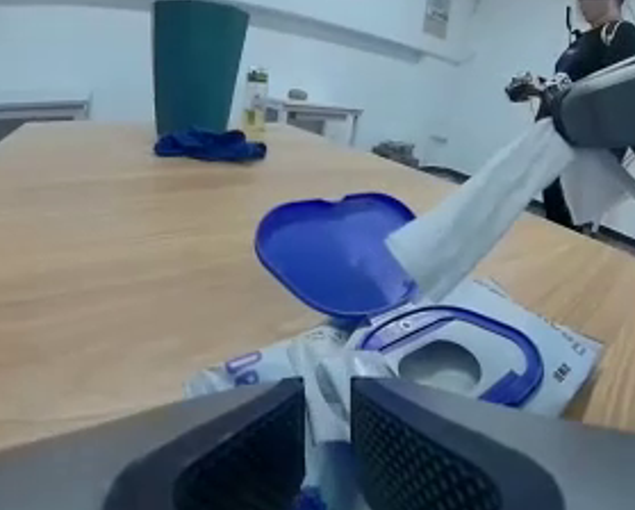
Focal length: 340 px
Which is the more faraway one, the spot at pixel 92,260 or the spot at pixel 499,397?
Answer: spot at pixel 92,260
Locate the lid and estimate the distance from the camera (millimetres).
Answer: 331,247, 192 millimeters
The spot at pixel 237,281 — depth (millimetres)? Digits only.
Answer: 251
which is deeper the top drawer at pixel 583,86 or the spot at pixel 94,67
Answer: not in frame
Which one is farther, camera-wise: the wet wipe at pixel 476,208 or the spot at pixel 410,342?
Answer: spot at pixel 410,342
